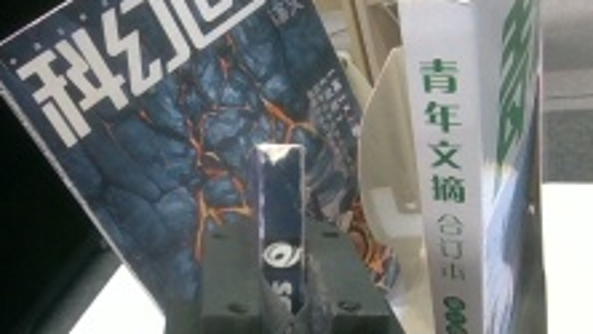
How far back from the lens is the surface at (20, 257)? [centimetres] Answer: 132.1 centimetres
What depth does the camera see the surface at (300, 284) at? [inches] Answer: 3.6 inches
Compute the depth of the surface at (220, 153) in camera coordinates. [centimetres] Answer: 31.4 centimetres
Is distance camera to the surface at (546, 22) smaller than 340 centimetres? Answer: yes
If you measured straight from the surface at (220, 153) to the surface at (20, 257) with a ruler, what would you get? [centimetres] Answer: 120.8 centimetres
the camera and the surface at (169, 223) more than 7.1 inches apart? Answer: yes
